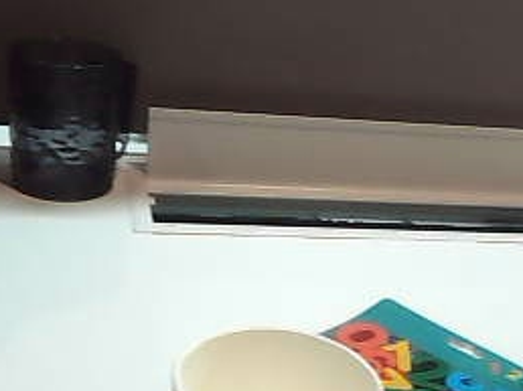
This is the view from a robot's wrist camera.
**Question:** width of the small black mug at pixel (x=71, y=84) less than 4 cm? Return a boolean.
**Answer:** False

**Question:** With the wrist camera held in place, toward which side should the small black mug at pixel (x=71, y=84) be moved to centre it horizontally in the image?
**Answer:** Right.

